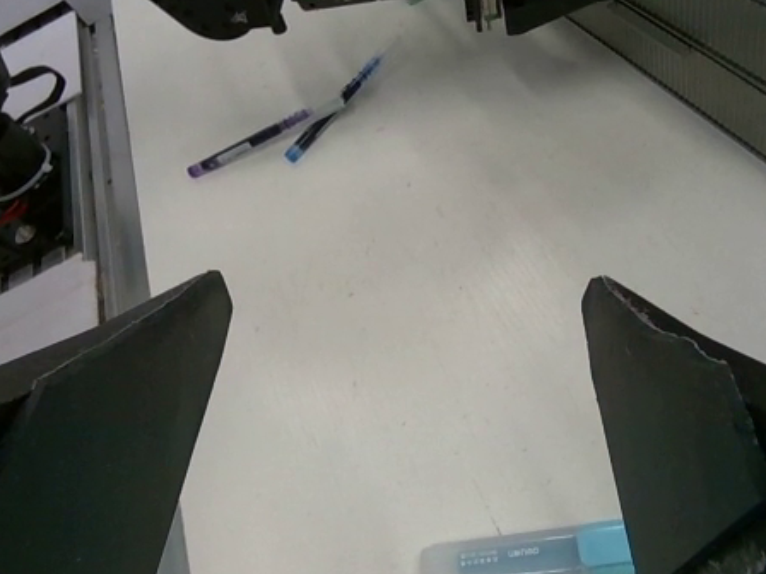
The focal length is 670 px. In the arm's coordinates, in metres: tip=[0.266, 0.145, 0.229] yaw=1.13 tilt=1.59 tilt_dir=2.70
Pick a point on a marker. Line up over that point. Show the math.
Marker: at (578, 556)
Spot straight below the gripper: (542, 535)
Gap right in the image ≈ 0.016 m
Gap up in the image ≈ -0.010 m
Image right, in the arm's axes = (cos(yaw), sin(yaw)) = (cos(1.13), sin(1.13)) = (0.427, 0.904)
Image up, in the arm's axes = (-sin(yaw), cos(yaw)) = (-0.904, 0.427)
Move = gap right × image right + gap up × image up = 0.016 × (0.427, 0.904) + (-0.010) × (-0.904, 0.427) = (0.016, 0.010) m
Target = tip + move = (0.266, 0.145) + (0.016, 0.010) = (0.282, 0.155) m
Length of the move = √(0.016² + 0.010²) = 0.019 m
Lined up before the move (within 0.02 m)? 0.019 < 0.02, so yes
